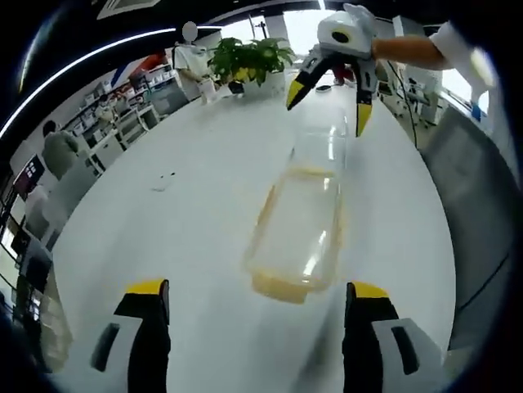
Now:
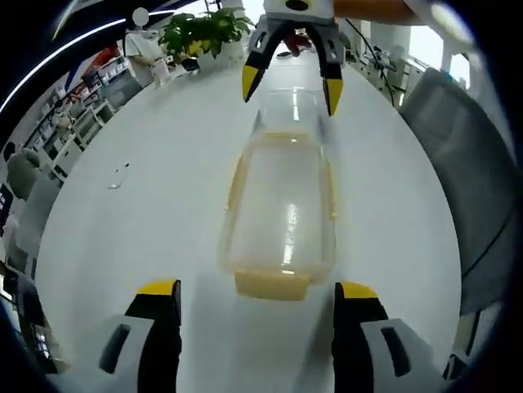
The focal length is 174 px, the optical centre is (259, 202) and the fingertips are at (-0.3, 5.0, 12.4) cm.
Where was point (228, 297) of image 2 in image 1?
[245, 297]
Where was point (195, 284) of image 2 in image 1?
[218, 284]
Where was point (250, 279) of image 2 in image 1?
[265, 282]
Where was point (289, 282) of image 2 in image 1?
[294, 287]
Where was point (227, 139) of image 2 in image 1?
[265, 167]
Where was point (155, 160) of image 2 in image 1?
[199, 174]
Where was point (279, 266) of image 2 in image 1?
[289, 274]
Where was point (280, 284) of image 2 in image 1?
[287, 289]
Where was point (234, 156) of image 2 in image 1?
[269, 181]
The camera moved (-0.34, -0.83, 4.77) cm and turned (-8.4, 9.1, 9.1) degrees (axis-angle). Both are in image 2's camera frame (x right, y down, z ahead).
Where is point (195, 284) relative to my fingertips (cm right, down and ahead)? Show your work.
In image 1: (218, 284)
Lens distortion: too large to triangulate
Depth by eye ≈ 15.2 cm
Right of the camera ≈ -6.4 cm
Down from the camera ≈ 8.2 cm
From the fingertips = (right, down, depth) − fingertips = (-6.4, 8.2, 15.2) − (-0.3, 5.0, 12.4) = (-6.1, 3.2, 2.8) cm
Would the fingertips close on that exact spot? no
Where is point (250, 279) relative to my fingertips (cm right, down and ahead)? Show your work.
In image 1: (265, 282)
Lens distortion: small
Corrected for the turn = (265, 282) rotated by (8.4, -9.1, -9.1) degrees = (248, 253)
Shift in y = 253 − 279 = -26 px
Pixels from centre = 253 − 202 = 51 px
Depth = (focal length × move down − pixels from centre × move ahead) / shift = (174 × (-0.83) − 51 × 4.77) / (-26) = (-144.42 − 243.27) / (-26) = -387.69 / (-26) = 14.9 cm
Right of the camera ≈ -0.8 cm
Down from the camera ≈ 7.1 cm
From the fingertips = (right, down, depth) − fingertips = (-0.8, 7.1, 14.9) − (-0.3, 5.0, 12.4) = (-0.5, 2.1, 2.5) cm
Would the fingertips close on that exact spot? no
